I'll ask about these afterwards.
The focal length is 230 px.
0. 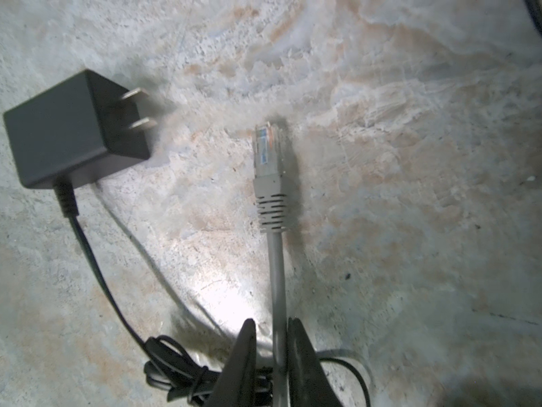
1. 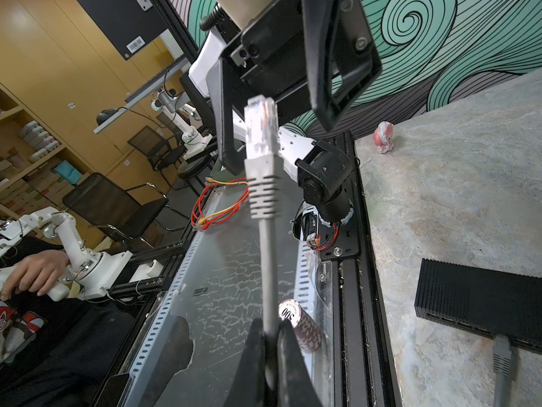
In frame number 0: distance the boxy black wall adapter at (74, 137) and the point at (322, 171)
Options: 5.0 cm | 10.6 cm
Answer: 10.6 cm
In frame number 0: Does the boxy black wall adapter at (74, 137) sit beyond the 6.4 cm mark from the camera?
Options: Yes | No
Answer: Yes
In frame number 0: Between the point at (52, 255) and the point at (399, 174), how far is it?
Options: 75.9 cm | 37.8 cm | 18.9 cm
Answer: 18.9 cm
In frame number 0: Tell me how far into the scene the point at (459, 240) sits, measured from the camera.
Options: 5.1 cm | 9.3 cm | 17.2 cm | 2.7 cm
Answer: 9.3 cm
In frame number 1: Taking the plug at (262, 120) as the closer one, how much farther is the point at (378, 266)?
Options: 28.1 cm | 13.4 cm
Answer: 28.1 cm
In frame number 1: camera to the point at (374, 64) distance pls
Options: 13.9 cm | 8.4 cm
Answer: 13.9 cm
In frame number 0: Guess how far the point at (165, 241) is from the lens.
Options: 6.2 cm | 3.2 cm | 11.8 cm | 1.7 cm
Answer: 11.8 cm
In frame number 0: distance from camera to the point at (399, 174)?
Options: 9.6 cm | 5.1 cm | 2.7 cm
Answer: 9.6 cm
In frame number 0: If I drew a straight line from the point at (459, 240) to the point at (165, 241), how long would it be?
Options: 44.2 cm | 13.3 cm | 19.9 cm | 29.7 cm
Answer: 13.3 cm
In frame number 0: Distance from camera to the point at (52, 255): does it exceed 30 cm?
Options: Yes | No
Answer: No
